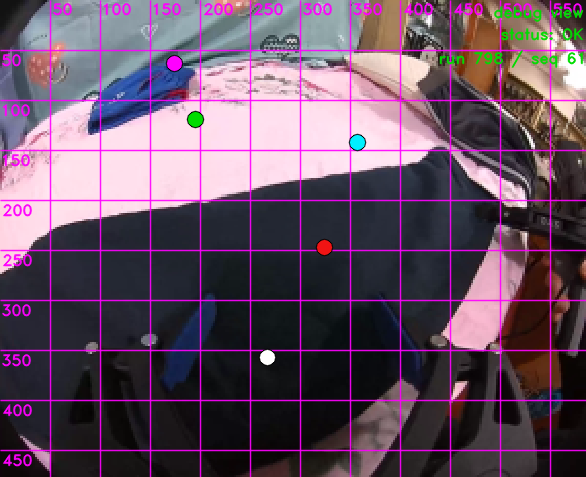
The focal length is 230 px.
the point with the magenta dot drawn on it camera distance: 339 millimeters
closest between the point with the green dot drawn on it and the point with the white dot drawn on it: the point with the white dot drawn on it
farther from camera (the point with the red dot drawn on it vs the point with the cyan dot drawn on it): the point with the cyan dot drawn on it
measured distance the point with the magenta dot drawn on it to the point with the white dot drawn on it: 560 millimeters
